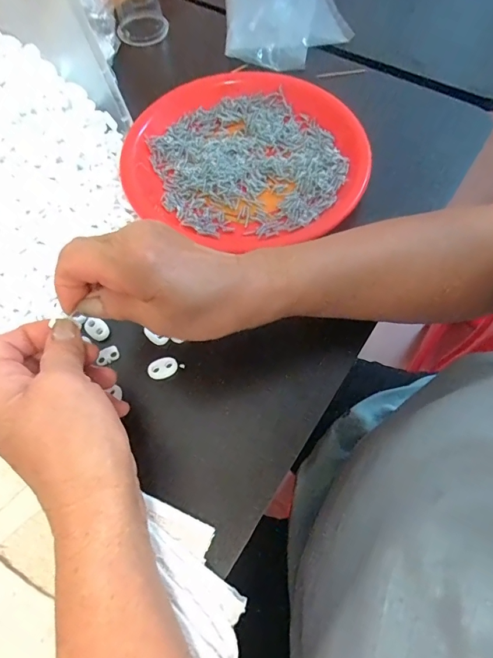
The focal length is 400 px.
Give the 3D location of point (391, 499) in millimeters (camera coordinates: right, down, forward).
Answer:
(97, 113, 265)

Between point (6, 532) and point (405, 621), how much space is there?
24.3cm

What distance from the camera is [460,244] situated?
28.7cm

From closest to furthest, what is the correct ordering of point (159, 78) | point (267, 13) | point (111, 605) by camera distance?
1. point (111, 605)
2. point (267, 13)
3. point (159, 78)

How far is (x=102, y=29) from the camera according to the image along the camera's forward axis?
17.36 inches

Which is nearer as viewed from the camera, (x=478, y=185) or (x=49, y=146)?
(x=49, y=146)

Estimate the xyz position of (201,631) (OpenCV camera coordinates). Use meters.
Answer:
(-0.027, 0.179, 0.236)

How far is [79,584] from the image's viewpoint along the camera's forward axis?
0.18 metres

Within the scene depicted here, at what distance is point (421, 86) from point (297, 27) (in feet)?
0.58

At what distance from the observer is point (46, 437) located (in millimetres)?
192

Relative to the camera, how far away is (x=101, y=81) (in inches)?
14.41

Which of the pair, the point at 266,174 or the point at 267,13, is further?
the point at 267,13

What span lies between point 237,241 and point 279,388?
178mm

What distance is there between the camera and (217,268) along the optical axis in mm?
244

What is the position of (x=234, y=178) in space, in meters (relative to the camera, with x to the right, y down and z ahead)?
(-0.011, -0.144, 0.382)

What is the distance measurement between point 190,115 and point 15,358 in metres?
0.32

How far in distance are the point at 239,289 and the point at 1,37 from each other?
0.36m

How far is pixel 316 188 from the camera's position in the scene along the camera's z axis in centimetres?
37.8

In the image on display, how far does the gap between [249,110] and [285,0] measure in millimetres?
218

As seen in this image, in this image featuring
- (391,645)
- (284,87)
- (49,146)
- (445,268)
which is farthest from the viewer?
(284,87)

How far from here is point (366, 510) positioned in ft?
0.95

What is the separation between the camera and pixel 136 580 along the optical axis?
0.19 metres

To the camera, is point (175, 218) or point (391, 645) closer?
point (391, 645)
